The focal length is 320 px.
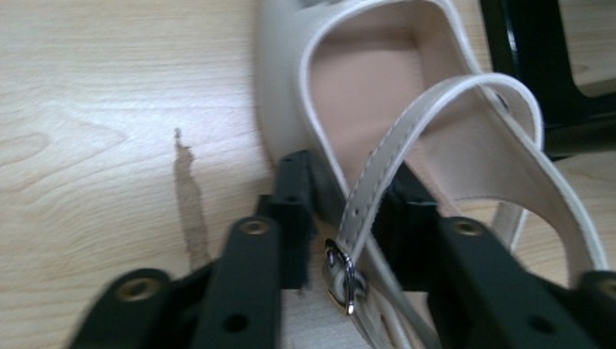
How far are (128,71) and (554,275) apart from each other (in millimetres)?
236

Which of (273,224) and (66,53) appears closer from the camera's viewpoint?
(273,224)

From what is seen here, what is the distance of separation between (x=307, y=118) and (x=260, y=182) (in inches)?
1.94

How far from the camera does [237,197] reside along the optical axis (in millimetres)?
132

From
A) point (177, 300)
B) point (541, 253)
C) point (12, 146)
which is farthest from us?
point (541, 253)

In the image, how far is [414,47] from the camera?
0.502 ft

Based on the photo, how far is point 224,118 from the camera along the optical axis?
0.131 metres

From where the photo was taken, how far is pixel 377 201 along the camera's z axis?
8.3cm

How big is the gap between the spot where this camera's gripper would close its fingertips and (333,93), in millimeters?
47

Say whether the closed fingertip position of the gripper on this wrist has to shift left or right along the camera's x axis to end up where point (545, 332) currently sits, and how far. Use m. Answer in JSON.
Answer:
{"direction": "right", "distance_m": 0.027}

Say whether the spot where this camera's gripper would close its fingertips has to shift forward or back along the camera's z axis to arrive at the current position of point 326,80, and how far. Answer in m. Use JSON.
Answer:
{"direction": "forward", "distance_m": 0.028}

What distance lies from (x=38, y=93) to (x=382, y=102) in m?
0.136

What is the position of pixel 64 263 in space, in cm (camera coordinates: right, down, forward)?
(-9.0, 3.3, 11.6)

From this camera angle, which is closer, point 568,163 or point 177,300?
point 177,300

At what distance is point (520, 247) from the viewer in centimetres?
17.0

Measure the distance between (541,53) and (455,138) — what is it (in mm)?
89

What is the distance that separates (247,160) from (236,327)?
89 mm

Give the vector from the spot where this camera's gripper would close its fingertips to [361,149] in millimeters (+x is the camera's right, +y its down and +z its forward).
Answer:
(13, -13, 26)

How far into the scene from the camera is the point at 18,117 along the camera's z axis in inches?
4.45

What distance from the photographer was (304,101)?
3.68 inches

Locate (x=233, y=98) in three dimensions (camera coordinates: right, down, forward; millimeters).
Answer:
(-32, -32, 132)

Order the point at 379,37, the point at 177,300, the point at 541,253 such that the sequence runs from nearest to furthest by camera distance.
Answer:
the point at 177,300, the point at 379,37, the point at 541,253

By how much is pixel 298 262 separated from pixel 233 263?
21mm

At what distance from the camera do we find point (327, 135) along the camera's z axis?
13.4 centimetres

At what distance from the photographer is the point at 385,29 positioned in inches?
5.53

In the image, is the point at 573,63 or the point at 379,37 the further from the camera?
the point at 573,63

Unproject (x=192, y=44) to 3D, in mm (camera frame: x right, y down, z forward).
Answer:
(-47, -53, 128)
